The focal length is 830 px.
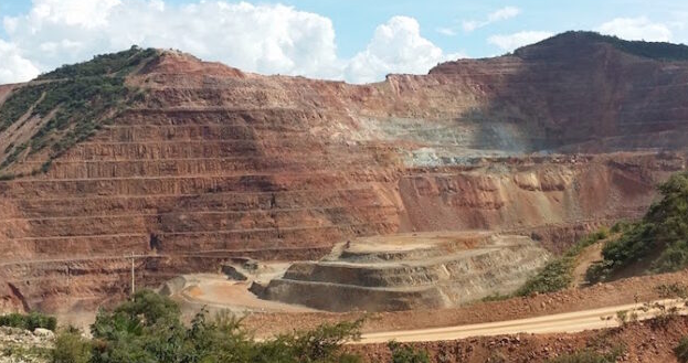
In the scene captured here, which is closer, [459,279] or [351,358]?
[351,358]

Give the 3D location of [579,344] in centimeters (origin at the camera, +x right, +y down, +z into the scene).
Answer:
(584, 405, 2032)

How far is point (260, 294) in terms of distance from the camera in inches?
2043

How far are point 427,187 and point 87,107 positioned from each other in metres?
31.0

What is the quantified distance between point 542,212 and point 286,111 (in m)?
24.3

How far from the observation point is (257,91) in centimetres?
7542

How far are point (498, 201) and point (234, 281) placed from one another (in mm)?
26638

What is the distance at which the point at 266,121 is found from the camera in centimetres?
7205

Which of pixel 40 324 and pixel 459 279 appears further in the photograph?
pixel 459 279

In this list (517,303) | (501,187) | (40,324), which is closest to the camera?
(517,303)

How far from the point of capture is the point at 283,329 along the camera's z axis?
2834cm

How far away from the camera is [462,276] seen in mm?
50249

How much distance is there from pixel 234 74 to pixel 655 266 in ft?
175

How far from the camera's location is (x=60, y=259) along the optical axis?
6104 cm

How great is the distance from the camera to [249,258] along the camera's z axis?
6283cm

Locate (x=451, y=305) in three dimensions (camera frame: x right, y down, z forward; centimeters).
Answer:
(600, 692, 4619)

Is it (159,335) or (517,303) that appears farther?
(517,303)

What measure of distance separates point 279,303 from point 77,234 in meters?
21.5

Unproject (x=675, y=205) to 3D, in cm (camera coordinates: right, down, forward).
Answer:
(1439, 105, 3575)

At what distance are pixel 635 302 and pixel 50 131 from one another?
58.7 meters

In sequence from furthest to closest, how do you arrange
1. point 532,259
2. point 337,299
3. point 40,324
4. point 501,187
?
point 501,187 → point 532,259 → point 337,299 → point 40,324

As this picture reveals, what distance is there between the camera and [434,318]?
27269mm

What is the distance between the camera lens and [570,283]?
113ft
